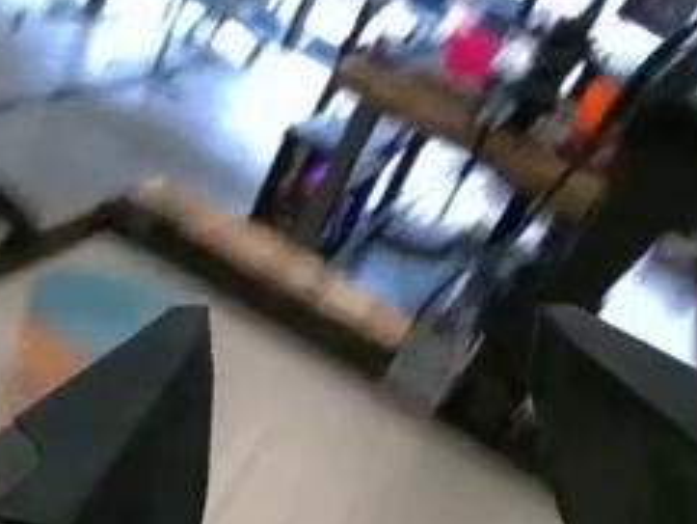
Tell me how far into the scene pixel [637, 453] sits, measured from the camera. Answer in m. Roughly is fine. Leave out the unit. 0.08
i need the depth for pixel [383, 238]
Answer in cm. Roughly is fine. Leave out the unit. 366
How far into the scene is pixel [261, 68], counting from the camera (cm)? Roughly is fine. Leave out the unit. 479
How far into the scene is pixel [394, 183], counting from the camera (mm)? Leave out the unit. 3727
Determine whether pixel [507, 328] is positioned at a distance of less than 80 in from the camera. Yes.
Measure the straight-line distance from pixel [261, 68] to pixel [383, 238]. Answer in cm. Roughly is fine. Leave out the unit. 157
